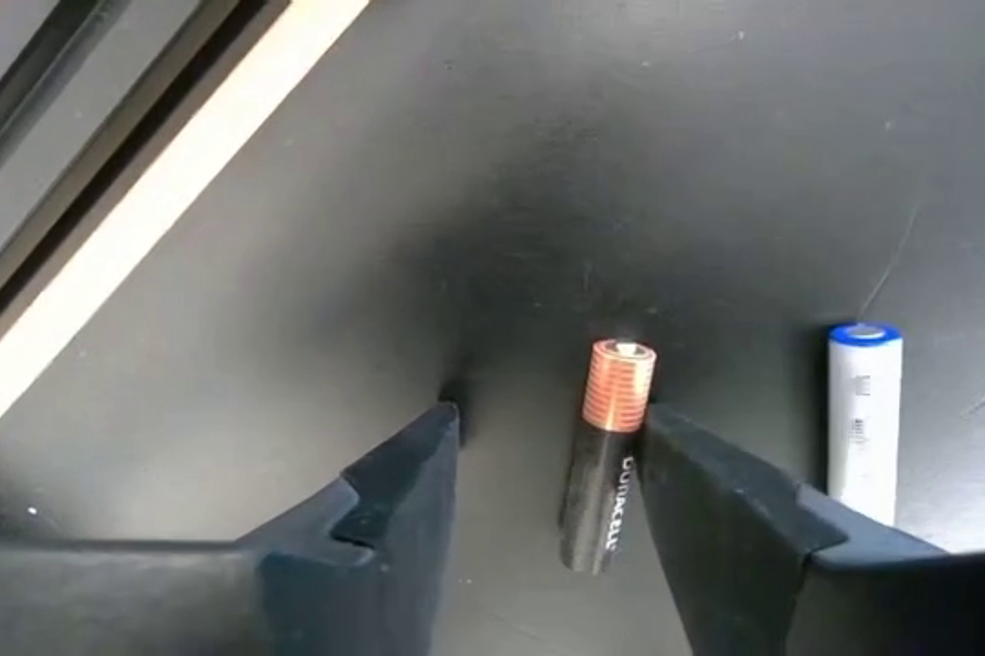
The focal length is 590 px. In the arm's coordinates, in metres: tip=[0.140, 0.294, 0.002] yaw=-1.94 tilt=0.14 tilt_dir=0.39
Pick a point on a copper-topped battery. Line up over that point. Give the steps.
Copper-topped battery: at (610, 454)
Where the gripper would land: (550, 437)
Offset right in the image ≈ 0.010 m
Offset up in the image ≈ 0.001 m
Image right, in the arm's axes = (cos(yaw), sin(yaw)) = (cos(-1.94), sin(-1.94)) = (-0.361, -0.933)
Image up, in the arm's axes = (-sin(yaw), cos(yaw)) = (0.933, -0.361)
Move = offset right × image right + offset up × image up = 0.010 × (-0.361, -0.933) + 0.001 × (0.933, -0.361) = (-0.003, -0.010) m
Target = tip + move = (0.140, 0.294) + (-0.003, -0.010) = (0.137, 0.284) m
Length of the move = √((-0.003)² + (-0.010)²) = 0.010 m
Lined up to begin with (within 0.02 m)? 0.010 < 0.02, so yes
